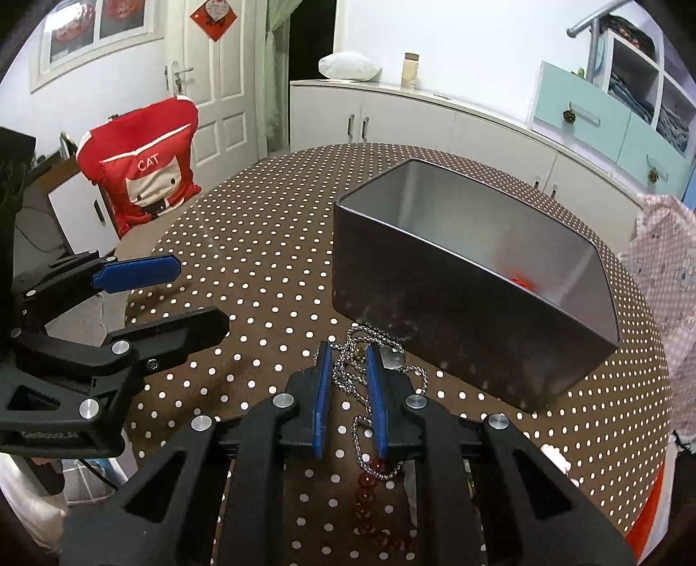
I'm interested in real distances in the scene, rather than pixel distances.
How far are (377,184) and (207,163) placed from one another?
1.94 m

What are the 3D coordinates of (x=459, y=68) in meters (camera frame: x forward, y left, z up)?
(0.892, -0.536, 1.033)

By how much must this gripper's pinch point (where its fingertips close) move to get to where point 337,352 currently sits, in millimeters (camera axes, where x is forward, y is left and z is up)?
(6, 6, 1)

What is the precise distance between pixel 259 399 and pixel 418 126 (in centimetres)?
99.5

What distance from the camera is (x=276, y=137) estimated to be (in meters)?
2.13

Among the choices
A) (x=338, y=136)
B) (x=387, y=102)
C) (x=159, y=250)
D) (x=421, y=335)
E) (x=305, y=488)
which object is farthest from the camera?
(x=338, y=136)

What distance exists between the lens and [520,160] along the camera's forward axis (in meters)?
0.69

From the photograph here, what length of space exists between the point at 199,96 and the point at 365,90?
3.877 ft

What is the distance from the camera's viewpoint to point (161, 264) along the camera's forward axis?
0.14 metres

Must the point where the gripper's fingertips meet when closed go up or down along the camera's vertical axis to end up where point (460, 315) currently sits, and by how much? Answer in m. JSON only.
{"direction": "up", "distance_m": 0.023}

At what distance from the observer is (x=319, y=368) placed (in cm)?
9.5

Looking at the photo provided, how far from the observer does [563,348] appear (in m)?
0.08

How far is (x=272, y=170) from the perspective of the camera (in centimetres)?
29.3

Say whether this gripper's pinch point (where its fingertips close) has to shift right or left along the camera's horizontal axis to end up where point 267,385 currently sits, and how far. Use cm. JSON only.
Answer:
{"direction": "left", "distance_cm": 4.0}

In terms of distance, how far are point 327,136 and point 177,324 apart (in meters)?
1.18

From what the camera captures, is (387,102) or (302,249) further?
(387,102)

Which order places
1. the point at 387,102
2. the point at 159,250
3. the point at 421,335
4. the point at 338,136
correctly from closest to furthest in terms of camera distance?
the point at 421,335 < the point at 159,250 < the point at 387,102 < the point at 338,136

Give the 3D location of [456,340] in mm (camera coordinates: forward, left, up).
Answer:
(113, -50, -26)

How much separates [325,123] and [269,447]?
1.22 metres

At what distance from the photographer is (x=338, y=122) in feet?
3.24

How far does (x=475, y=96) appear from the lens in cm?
94.5

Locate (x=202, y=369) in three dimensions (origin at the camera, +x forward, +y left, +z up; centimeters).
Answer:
(12.0, 7.5, -4.5)

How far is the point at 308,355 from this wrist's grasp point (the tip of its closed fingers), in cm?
2.1

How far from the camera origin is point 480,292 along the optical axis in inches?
3.61

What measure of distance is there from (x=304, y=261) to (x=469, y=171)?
1.019 feet

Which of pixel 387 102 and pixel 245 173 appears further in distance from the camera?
pixel 387 102

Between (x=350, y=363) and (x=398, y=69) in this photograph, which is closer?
(x=350, y=363)
